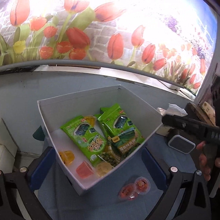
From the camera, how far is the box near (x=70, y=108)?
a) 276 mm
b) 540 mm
a)
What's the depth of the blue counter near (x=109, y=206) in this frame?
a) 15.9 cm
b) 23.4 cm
a)
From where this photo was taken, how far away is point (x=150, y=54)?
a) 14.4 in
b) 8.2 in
a)
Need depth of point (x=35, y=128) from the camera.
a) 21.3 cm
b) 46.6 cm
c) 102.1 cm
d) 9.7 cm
b)
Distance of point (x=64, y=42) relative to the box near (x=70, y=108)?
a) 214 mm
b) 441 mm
a)
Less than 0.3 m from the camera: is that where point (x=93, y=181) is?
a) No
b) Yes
b)
